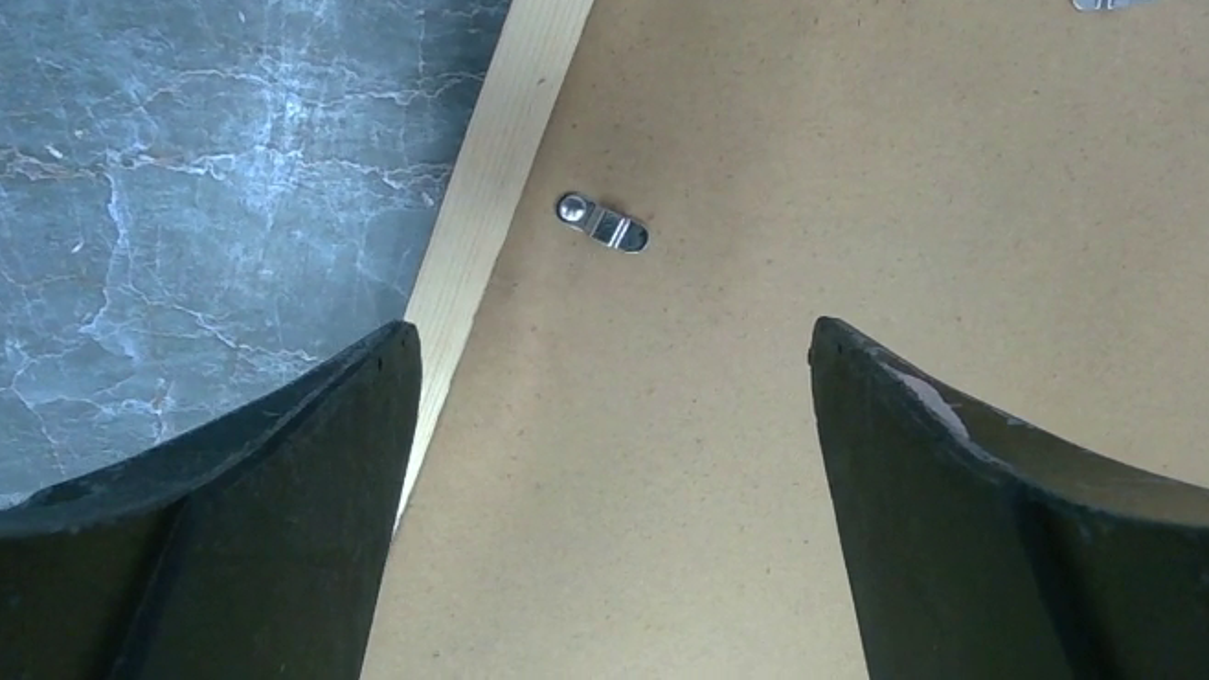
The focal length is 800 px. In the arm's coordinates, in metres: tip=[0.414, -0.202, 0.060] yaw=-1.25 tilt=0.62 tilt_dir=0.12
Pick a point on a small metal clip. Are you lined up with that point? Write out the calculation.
Small metal clip: pixel (585, 215)
Where the gripper would land if it went straight down: (589, 274)
Error right in the image ≈ -0.001 m
Error up in the image ≈ 0.014 m
Image right, in the arm's axes = (cos(yaw), sin(yaw)) = (cos(-1.25), sin(-1.25)) = (0.315, -0.949)
Image up, in the arm's axes = (-sin(yaw), cos(yaw)) = (0.949, 0.315)
Move = error right × image right + error up × image up = -0.001 × (0.315, -0.949) + 0.014 × (0.949, 0.315) = (0.013, 0.005) m
New position = tip + move = (0.414, -0.202) + (0.013, 0.005) = (0.427, -0.197) m
Distance to move = √(0.013² + 0.005²) = 0.014 m
Lined up (within 0.02 m)? 0.014 < 0.02, so yes
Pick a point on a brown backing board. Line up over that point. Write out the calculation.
Brown backing board: pixel (1066, 192)
Where the gripper would land if it went straight down: (589, 274)
Error right in the image ≈ 0.123 m
Error up in the image ≈ 0.015 m
Image right, in the arm's axes = (cos(yaw), sin(yaw)) = (cos(-1.25), sin(-1.25)) = (0.315, -0.949)
Image up, in the arm's axes = (-sin(yaw), cos(yaw)) = (0.949, 0.315)
Move = error right × image right + error up × image up = 0.123 × (0.315, -0.949) + 0.015 × (0.949, 0.315) = (0.053, -0.112) m
New position = tip + move = (0.414, -0.202) + (0.053, -0.112) = (0.467, -0.314) m
Distance to move = √(0.053² + (-0.112)²) = 0.124 m
Lined up before the move (within 0.02 m)? 0.124 ≥ 0.02, so no
